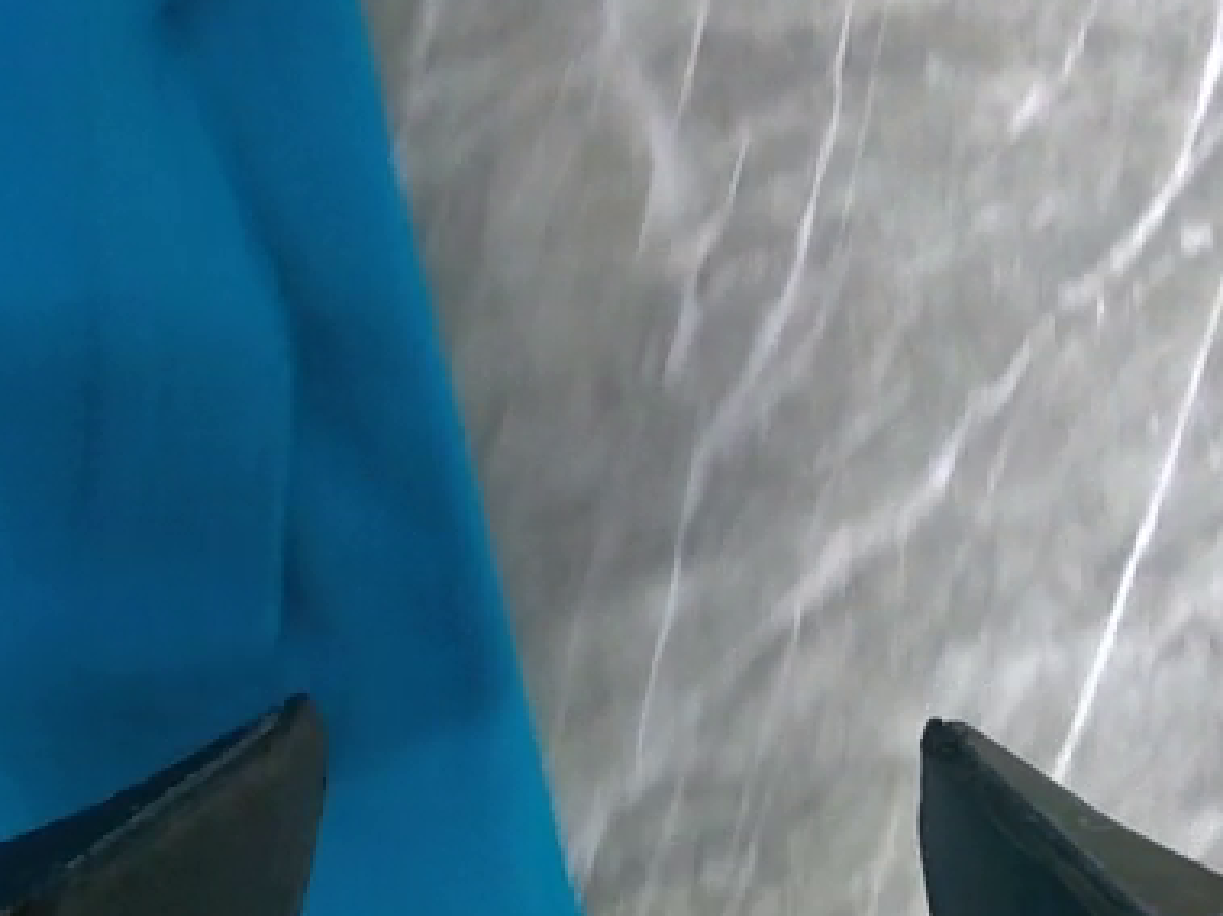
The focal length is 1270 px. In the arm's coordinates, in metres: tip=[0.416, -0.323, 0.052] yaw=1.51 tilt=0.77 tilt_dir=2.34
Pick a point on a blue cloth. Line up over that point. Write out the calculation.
Blue cloth: at (50, 440)
Where the gripper would land: (497, 652)
Offset right in the picture ~ -0.052 m
Offset up in the picture ~ 0.036 m
Picture right, in the arm's axes = (cos(yaw), sin(yaw)) = (cos(1.51), sin(1.51)) = (0.061, 0.998)
Picture up, in the arm's axes = (-sin(yaw), cos(yaw)) = (-0.998, 0.061)
Move = offset right * picture right + offset up * picture up = -0.052 * (0.061, 0.998) + 0.036 * (-0.998, 0.061) = (-0.039, -0.050) m
Target = tip + move = (0.416, -0.323) + (-0.039, -0.050) = (0.377, -0.373) m
Length of the move = sqrt((-0.039)**2 + (-0.050)**2) = 0.063 m
Already lined up (within 0.02 m)? 0.063 >= 0.02, so no
